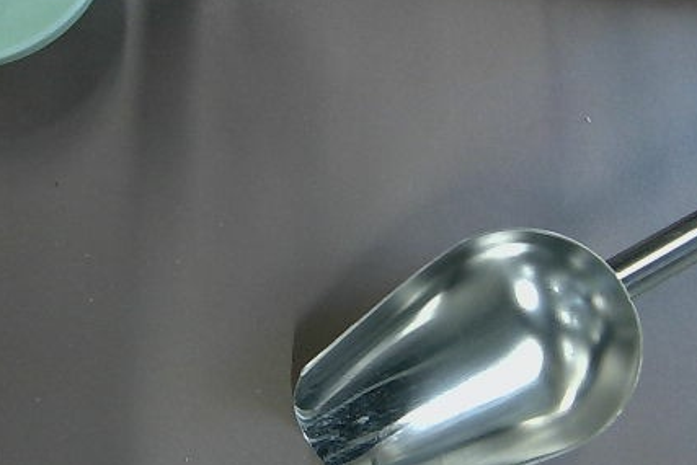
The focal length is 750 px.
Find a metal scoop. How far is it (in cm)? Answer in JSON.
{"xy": [500, 359], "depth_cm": 35.3}
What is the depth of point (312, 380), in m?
0.359
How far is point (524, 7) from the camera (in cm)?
40.2
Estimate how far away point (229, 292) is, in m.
0.378
